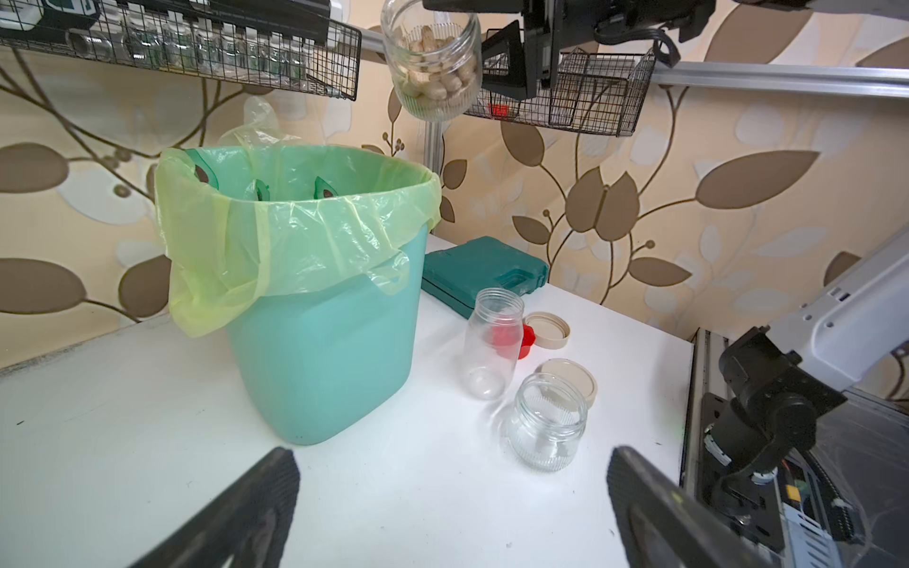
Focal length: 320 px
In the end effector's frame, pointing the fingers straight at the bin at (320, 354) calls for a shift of 12.1 centimeters to the left and 9.6 centimeters down.
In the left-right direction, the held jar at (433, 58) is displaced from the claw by 1.6 centimeters to the left.
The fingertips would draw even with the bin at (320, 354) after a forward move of 16.7 centimeters.
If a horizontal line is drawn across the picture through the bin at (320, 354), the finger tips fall below it.
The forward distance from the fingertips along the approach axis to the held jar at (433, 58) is 24.4 centimeters.
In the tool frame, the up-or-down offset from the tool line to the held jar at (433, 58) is 12.4 centimeters up.
